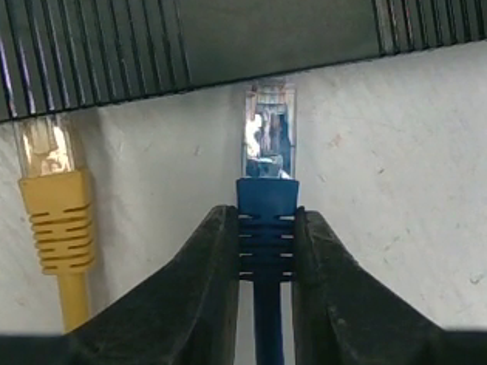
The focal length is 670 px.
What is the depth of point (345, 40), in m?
0.14
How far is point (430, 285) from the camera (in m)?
0.17
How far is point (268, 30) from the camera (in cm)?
13.3
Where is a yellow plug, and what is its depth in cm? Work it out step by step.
Pixel: (53, 186)
Edge pixels: (33, 230), (89, 215)
Size in the image = √((89 - 33)² + (230 - 215)²) = 58 px
Real size ≈ 1.3 cm
Depth = focal length × real size / size in the image = 670 × 1.3 / 58 = 15.0 cm
